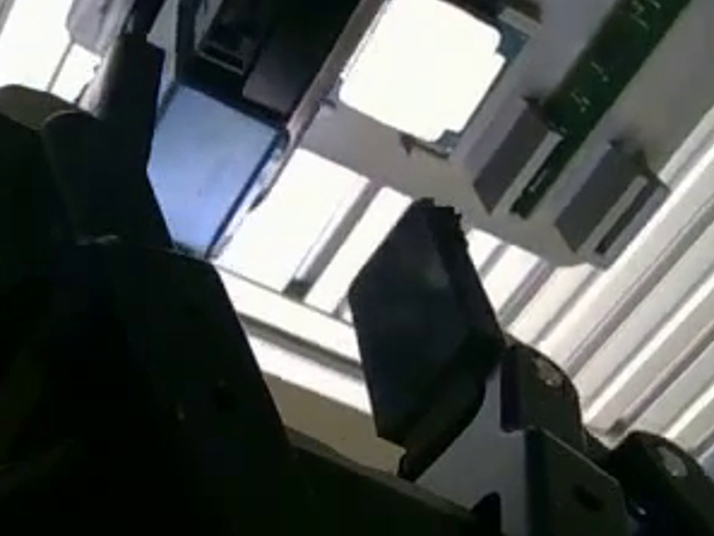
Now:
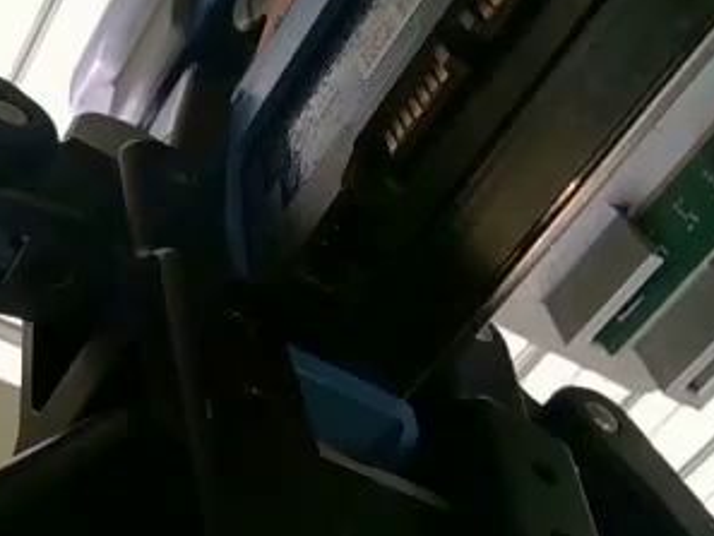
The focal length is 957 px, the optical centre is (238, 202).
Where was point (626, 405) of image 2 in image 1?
[543, 272]
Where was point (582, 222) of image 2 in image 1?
[501, 116]
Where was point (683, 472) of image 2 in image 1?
[604, 337]
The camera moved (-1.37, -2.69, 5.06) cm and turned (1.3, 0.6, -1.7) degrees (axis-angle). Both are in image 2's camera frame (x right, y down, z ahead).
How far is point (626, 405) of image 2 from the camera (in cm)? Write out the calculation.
Match in image 1: (543, 272)
Lens distortion: small
With the camera's turn undone = (543, 272) rotated by (-1.3, -0.6, 1.7) degrees = (530, 302)
Disparity in y = 302 - 405 = -103 px
Pixels from centre = 302 - 202 = 100 px
Depth = (focal length * move down - pixels from centre * move ahead) / disparity = (957 * (-2.69) - 100 * 5.06) / (-103) = (-2574.33 - 506) / (-103) = -3080.33 / (-103) = 29.9 cm
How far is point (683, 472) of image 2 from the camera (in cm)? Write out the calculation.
Match in image 1: (604, 337)
Lens distortion: small
With the camera's turn undone = (604, 337) rotated by (-1.3, -0.6, 1.7) degrees = (589, 369)
Disparity in y = 369 - 472 = -103 px
Pixels from centre = 369 - 202 = 167 px
Depth = (focal length * move down - pixels from centre * move ahead) / disparity = (957 * (-2.69) - 167 * 5.06) / (-103) = (-2574.33 - 845.02) / (-103) = -3419.35 / (-103) = 33.2 cm
